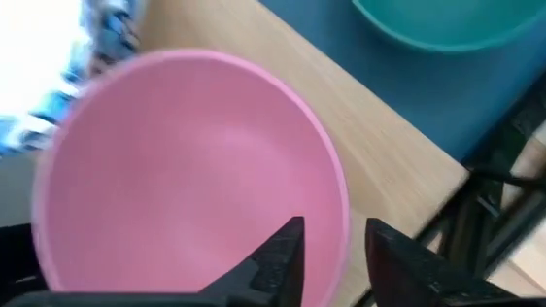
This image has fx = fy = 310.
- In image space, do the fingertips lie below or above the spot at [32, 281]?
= above
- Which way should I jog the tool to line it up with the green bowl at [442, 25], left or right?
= right
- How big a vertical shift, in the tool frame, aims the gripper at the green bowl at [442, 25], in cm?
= up by 8.1
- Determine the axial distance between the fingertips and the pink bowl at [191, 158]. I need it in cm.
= 6.9
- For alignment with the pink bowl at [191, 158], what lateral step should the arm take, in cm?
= left by 7.4
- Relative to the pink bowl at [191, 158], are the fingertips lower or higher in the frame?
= lower
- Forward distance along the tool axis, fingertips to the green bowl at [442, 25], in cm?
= 16.7
